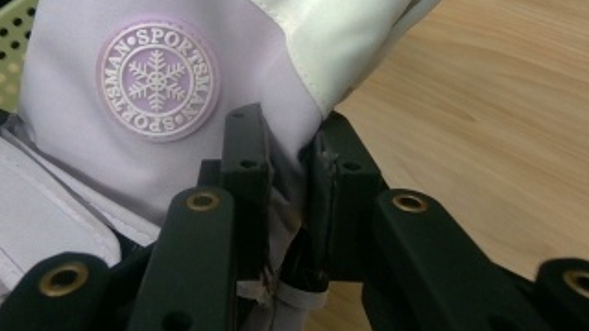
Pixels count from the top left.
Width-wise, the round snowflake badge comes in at one inch.
